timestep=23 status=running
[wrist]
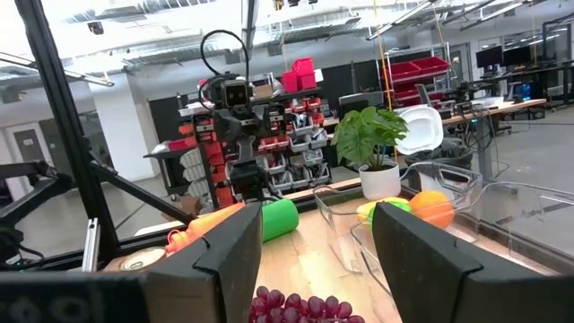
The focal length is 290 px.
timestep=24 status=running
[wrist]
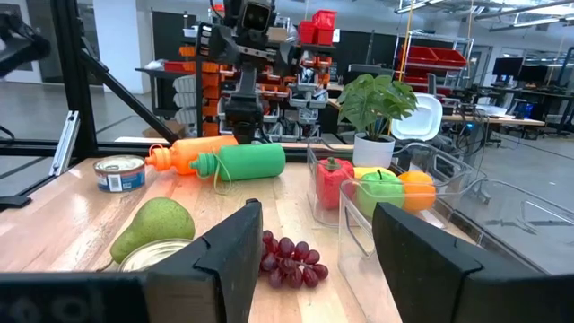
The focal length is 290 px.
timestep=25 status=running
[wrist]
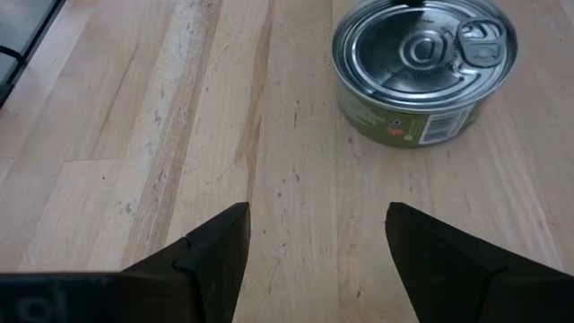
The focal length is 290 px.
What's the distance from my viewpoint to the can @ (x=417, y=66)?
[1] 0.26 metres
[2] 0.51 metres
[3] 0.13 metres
[3]
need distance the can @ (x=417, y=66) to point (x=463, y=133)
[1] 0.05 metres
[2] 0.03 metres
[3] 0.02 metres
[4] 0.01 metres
[1]
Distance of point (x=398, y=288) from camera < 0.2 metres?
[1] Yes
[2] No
[1]
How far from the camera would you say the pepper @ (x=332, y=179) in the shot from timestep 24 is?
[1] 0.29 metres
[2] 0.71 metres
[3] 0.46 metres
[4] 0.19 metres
[3]
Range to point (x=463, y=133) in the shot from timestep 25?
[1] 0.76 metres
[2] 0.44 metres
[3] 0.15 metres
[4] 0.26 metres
[3]
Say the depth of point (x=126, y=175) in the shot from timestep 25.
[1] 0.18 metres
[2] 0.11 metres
[1]
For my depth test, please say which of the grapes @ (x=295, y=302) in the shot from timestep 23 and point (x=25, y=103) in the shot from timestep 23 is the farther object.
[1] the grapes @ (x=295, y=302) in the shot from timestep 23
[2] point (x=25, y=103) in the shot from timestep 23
[2]
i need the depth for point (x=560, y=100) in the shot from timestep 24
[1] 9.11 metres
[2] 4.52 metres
[2]
